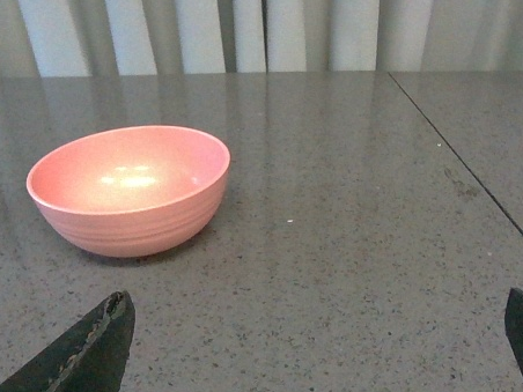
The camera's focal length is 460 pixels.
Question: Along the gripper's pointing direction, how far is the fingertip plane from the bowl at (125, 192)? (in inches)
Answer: 10 inches

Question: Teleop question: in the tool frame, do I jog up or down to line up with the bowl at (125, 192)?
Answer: down

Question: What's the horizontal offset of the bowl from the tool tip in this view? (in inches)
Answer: 5 inches left

